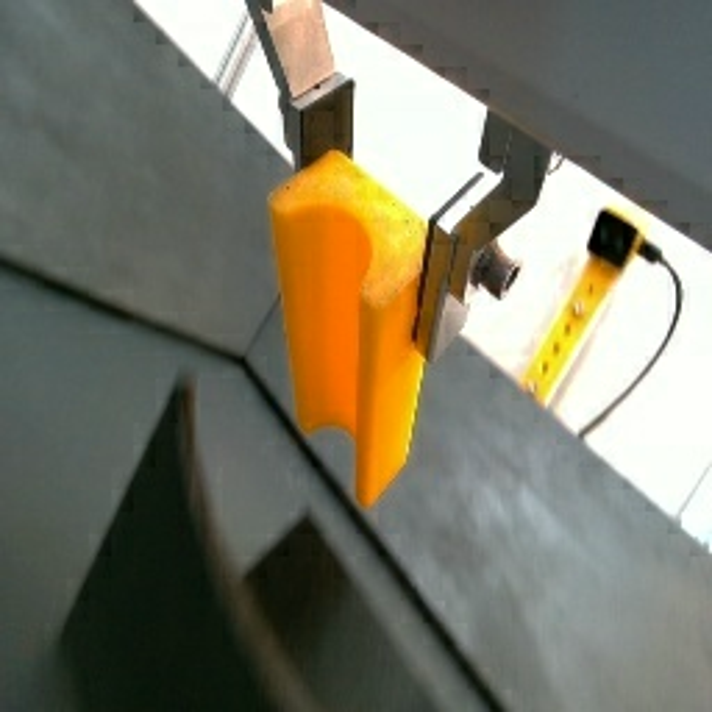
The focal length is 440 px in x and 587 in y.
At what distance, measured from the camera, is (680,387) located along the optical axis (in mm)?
442

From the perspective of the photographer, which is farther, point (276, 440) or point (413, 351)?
point (276, 440)

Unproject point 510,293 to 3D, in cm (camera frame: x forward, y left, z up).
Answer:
(53.3, -19.9, 6.0)

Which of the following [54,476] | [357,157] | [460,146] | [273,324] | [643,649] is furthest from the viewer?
[357,157]

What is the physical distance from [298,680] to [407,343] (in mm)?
121

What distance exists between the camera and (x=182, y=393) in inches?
5.12

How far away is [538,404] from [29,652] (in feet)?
1.303

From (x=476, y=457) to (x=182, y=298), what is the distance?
0.275 metres

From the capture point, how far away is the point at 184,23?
2.840 feet

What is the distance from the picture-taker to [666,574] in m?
0.321

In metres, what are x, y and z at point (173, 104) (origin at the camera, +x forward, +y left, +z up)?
(0.393, 0.158, 0.174)

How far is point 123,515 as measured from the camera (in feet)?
0.435

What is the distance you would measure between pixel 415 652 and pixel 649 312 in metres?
0.390

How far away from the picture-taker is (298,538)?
0.212 m

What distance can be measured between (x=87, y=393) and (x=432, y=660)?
0.782 feet

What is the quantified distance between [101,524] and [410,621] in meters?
0.200

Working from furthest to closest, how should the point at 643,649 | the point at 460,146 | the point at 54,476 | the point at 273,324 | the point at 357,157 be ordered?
the point at 357,157, the point at 460,146, the point at 273,324, the point at 643,649, the point at 54,476

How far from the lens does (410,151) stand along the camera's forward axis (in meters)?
0.644

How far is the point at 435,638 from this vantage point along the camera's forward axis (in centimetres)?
29.7

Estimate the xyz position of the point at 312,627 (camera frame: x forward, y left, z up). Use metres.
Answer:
(0.189, 0.015, -0.088)

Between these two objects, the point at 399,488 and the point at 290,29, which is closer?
the point at 290,29

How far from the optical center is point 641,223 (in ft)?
1.386

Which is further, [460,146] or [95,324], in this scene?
[460,146]
